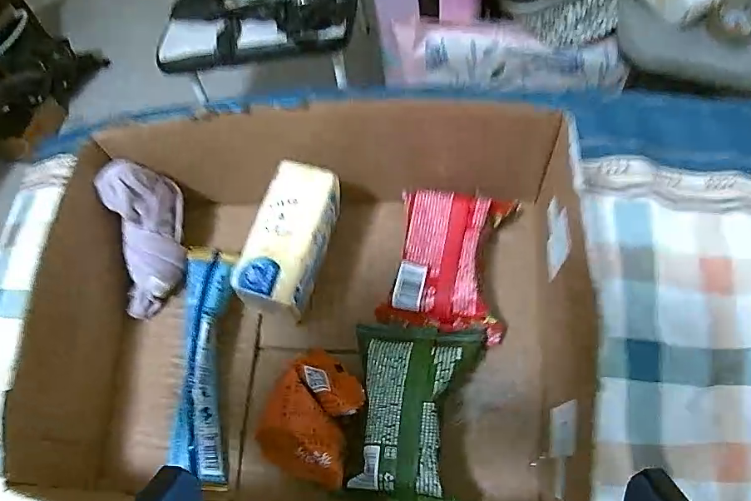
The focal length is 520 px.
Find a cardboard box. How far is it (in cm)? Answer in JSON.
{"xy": [88, 419], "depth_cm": 31.0}
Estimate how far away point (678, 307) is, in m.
0.330
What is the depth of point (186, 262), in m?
0.347
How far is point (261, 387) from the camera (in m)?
0.338
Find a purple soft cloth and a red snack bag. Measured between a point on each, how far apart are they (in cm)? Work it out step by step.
Purple soft cloth: pixel (148, 200), depth ≈ 31.4 cm
Red snack bag: pixel (435, 290), depth ≈ 31.4 cm
Gap in the image plane ≈ 20.6 cm
Depth gap = 31.4 − 31.4 = 0.0 cm
Straight-line distance = √(gap in the image plane² + depth gap²) = √(20.6² + 0.0²) = 20.6 cm
